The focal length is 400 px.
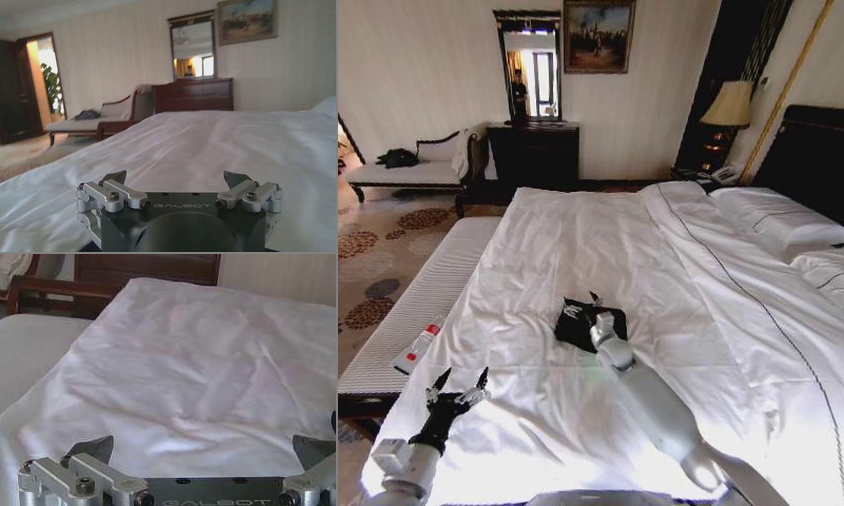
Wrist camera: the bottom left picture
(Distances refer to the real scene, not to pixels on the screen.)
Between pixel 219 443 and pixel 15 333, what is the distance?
1104 millimetres

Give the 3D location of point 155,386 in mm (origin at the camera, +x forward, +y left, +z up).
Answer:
(628, 19, -10)

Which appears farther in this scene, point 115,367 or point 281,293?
point 281,293

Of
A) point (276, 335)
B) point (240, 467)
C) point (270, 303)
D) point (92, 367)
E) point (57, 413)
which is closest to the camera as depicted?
point (240, 467)

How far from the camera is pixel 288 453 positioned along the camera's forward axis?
48.3cm

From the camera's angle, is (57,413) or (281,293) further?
(281,293)

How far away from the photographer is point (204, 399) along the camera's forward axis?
613 mm

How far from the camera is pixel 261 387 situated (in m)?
0.67

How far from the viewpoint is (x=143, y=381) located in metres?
0.64

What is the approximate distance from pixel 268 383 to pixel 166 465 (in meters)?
0.31

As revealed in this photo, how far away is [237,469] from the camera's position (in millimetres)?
444

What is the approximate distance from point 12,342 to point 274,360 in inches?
34.46

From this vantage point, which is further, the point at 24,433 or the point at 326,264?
the point at 326,264

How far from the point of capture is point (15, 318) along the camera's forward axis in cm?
157.7

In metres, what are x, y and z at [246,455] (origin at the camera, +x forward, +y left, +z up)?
(0.469, -0.093, -0.088)

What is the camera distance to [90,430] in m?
0.47

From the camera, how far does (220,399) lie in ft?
2.03

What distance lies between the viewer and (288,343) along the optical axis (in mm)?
961

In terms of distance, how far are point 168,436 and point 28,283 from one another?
1.43 meters

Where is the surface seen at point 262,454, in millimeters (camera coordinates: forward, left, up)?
(474, -113, -88)

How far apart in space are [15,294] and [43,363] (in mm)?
689

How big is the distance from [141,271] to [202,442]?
110.64 inches

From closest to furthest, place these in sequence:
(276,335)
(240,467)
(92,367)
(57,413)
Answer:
(240,467) → (57,413) → (92,367) → (276,335)
